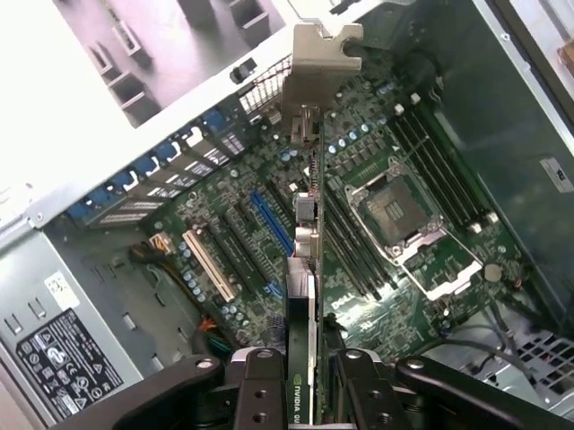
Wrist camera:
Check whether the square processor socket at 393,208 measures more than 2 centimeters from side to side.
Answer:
Yes.
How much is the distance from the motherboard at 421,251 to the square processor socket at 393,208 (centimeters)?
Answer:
5.6 centimeters.
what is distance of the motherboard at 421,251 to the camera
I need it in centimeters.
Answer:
37.8 centimeters.
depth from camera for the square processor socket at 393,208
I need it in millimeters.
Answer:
378 millimeters.
